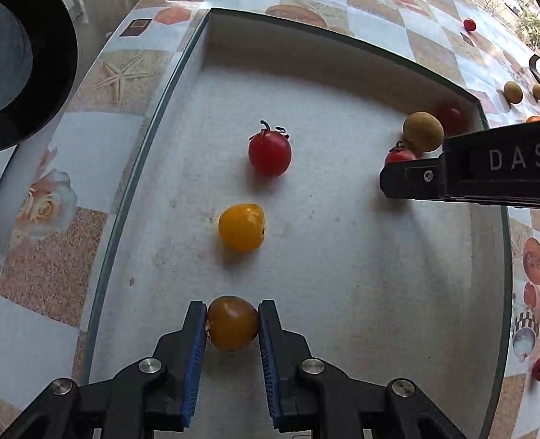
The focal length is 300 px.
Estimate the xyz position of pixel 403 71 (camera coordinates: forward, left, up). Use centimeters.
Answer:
(17.7, -9.8, 10.4)

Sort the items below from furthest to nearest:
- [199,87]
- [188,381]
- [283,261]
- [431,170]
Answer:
[199,87], [283,261], [431,170], [188,381]

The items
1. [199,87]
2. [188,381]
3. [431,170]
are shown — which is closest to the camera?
[188,381]

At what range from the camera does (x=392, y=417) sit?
0.057 metres

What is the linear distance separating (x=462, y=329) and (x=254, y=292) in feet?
0.452

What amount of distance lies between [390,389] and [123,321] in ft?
0.380

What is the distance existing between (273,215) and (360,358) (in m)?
0.086

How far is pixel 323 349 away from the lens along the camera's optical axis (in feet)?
0.436

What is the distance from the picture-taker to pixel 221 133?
16.2 centimetres

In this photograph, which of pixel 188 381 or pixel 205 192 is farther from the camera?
pixel 205 192

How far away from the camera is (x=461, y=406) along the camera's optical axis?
133 millimetres

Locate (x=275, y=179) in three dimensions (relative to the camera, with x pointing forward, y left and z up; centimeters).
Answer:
(15.7, -0.3, 2.1)

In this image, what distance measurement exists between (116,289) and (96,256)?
0.031m

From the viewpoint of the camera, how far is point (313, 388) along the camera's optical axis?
70mm

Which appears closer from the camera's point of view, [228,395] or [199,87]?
[228,395]

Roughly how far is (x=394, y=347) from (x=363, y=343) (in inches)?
0.82

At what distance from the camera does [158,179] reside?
14.5cm

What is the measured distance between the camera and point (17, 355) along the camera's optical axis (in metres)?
0.106

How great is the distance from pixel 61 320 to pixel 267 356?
0.111 m

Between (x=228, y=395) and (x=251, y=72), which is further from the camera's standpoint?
(x=251, y=72)

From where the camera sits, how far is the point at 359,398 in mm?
67

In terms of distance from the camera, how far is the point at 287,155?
5.75 inches

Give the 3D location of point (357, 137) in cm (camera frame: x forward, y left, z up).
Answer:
(17.6, -5.6, 5.1)
